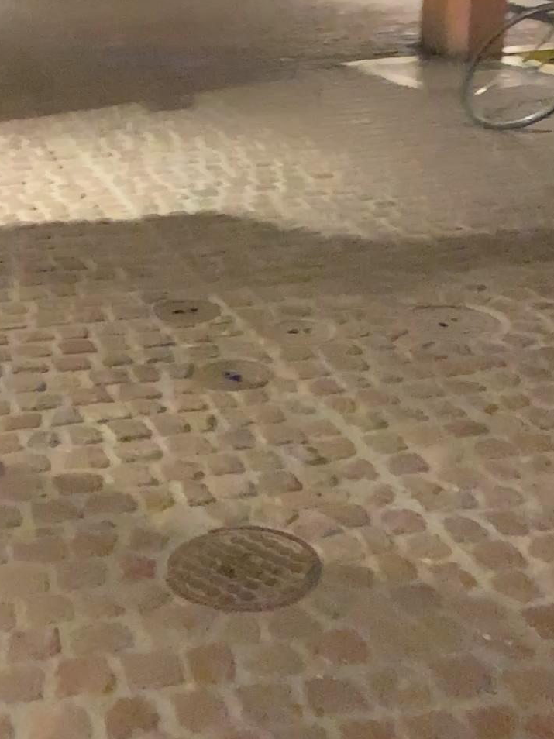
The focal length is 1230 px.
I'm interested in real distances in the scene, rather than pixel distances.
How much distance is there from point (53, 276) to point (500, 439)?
1.57m

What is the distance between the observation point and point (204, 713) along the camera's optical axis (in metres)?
1.94

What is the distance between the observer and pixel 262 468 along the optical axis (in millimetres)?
2671

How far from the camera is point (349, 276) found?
383 cm

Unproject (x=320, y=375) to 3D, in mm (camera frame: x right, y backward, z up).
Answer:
(110, -3131, -16)

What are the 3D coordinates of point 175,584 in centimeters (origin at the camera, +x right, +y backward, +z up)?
(-19, -226, -39)

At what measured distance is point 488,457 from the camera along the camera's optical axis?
275 centimetres

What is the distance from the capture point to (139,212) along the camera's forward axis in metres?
4.36

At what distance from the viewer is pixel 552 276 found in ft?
12.7

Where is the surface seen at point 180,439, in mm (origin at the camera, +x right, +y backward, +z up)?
(-217, -2775, -158)

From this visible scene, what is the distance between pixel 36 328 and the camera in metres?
3.35

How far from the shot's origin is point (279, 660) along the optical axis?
207 centimetres

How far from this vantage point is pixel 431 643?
2127 millimetres
